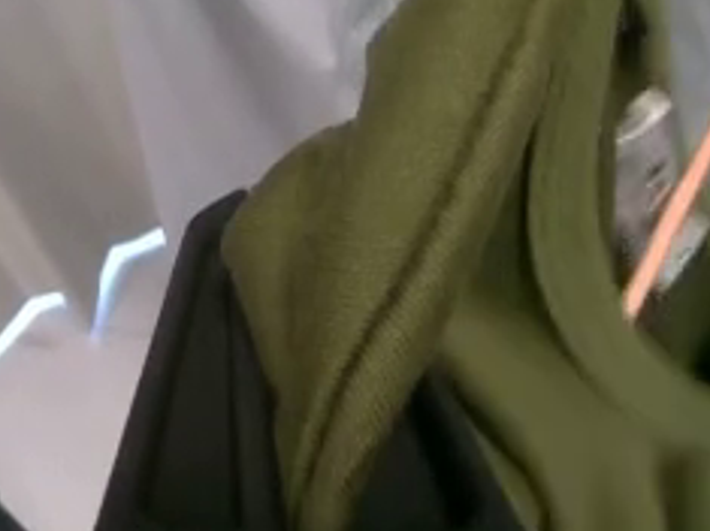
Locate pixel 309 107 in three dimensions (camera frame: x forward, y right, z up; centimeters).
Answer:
(69.1, -3.3, 11.1)

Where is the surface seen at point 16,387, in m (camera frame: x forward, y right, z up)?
(1.349, -0.482, -0.176)

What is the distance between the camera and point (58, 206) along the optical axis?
130.5 cm

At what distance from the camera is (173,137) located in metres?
0.781

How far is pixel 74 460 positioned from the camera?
125.9 cm

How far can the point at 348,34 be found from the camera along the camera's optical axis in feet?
2.066

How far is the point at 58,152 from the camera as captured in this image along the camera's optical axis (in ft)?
4.137

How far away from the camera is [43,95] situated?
1200mm

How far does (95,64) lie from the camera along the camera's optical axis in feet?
3.979

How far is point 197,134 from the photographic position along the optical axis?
2.526ft

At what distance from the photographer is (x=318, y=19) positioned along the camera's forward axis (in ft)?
2.046
